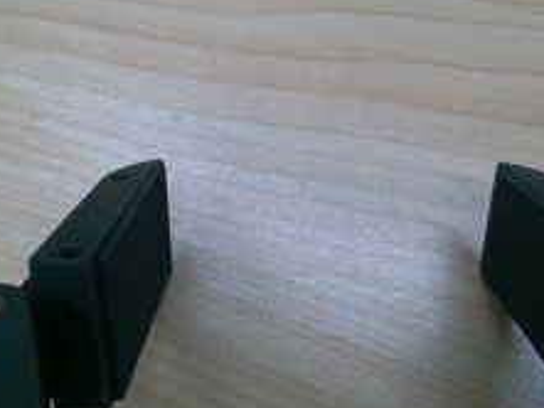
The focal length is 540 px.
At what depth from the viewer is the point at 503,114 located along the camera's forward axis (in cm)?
12.6

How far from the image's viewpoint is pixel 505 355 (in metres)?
0.101

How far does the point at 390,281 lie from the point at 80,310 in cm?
6.3

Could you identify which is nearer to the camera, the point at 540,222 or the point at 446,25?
the point at 540,222

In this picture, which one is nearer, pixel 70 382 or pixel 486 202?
pixel 70 382

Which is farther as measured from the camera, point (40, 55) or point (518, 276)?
point (40, 55)

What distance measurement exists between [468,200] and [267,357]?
5.5cm

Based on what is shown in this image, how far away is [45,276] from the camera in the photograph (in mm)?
65

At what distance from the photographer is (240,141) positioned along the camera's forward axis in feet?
0.401

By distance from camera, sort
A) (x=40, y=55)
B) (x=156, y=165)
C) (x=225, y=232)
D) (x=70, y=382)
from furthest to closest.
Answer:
(x=40, y=55), (x=225, y=232), (x=156, y=165), (x=70, y=382)

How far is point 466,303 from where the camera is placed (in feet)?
0.345

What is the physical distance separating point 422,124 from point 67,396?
0.093m

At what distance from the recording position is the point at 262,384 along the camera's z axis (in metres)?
0.099

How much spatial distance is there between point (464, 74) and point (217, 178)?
6.7 centimetres

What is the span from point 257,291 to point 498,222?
0.153 feet

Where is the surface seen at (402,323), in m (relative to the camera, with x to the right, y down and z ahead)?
(0.025, 0.023, 0.104)

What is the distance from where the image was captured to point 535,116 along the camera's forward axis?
4.94 inches

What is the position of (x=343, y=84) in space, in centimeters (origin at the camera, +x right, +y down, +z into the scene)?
(1.8, -2.9, 13.0)

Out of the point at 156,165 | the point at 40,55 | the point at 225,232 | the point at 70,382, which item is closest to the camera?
the point at 70,382

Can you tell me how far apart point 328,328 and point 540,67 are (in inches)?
3.42

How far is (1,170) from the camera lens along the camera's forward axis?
4.69 inches

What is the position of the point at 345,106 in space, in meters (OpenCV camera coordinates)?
(0.018, -0.023, 0.127)

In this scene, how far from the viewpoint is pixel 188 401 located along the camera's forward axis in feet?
0.319
